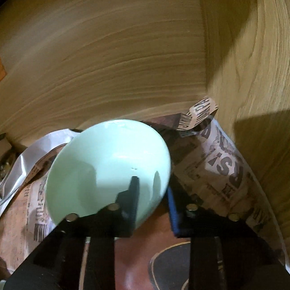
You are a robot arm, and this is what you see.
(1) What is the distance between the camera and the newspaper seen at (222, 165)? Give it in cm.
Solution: 14.9 cm
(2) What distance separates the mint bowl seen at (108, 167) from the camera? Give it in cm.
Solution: 17.7 cm
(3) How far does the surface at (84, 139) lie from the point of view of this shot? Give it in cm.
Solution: 17.3 cm
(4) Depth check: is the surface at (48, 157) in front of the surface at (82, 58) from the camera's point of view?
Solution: No
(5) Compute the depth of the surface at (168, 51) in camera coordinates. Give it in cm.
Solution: 14.6 cm
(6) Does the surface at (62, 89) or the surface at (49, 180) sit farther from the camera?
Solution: The surface at (62, 89)
